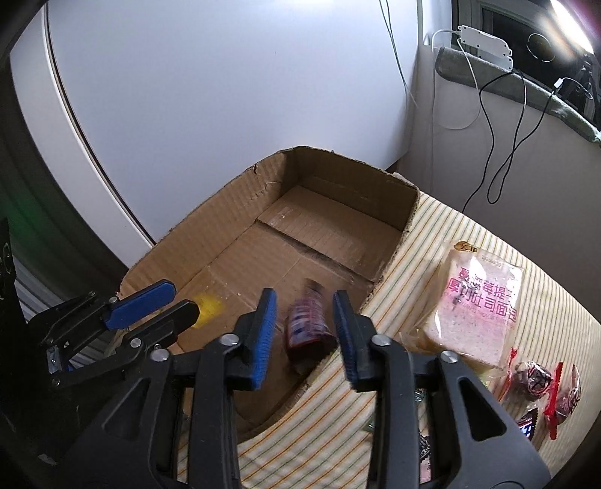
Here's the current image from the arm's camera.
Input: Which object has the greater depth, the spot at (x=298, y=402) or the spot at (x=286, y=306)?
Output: The spot at (x=286, y=306).
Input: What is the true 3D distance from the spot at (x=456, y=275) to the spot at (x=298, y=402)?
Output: About 16.4cm.
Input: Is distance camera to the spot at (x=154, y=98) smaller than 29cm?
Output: Yep.
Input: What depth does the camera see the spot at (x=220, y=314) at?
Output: About 19.7cm.
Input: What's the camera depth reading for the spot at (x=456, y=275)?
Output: About 15.8cm.
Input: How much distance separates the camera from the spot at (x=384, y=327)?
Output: About 18.0cm.
